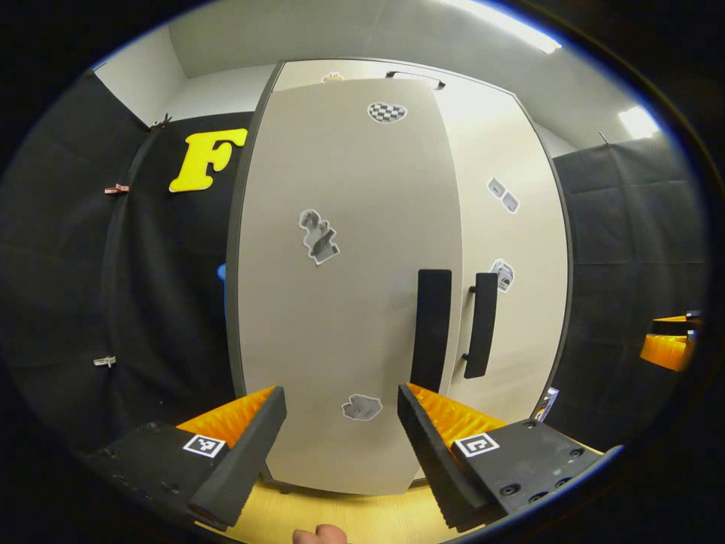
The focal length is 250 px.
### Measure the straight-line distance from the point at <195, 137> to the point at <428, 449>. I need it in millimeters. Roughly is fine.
1209 mm.

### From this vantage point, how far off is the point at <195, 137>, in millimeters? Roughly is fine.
689 mm.

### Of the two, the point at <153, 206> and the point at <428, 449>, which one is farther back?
The point at <153, 206>.

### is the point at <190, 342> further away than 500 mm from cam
Yep.

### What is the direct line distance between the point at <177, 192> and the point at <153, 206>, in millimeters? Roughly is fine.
115 mm.

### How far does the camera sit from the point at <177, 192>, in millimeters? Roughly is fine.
666 mm.

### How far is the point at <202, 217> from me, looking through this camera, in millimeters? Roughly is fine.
701 mm.

